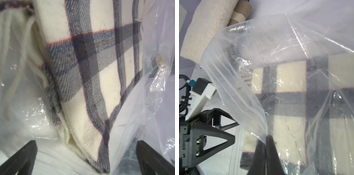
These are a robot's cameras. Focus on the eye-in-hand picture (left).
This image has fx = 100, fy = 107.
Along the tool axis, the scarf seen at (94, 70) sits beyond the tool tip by 0.088 m.
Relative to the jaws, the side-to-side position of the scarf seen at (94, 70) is 0.009 m right.
